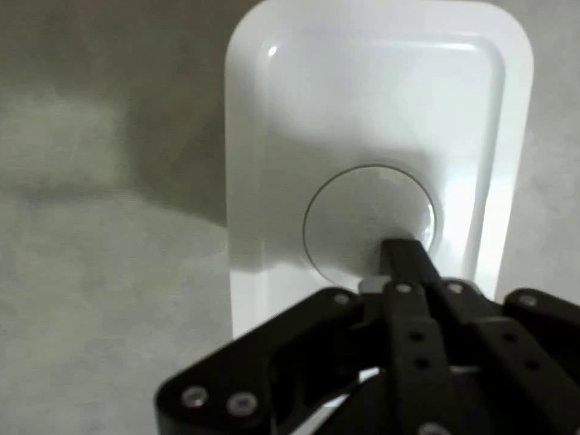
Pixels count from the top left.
I'd like to know which is nearer the camera: the spot at column 388, row 124 or the spot at column 573, row 40. the spot at column 388, row 124
Which one is farther, camera-wise: the spot at column 406, row 164 or the spot at column 569, row 208? the spot at column 569, row 208
Need depth of the spot at column 203, row 184 from the camera. Measure in millimeters. 324 mm
What's the z-distance of the spot at column 162, row 303 from the camera? Measure in millimeters. 357 mm
distance camera the spot at column 4, row 313
Measure in millimeters. 355 mm
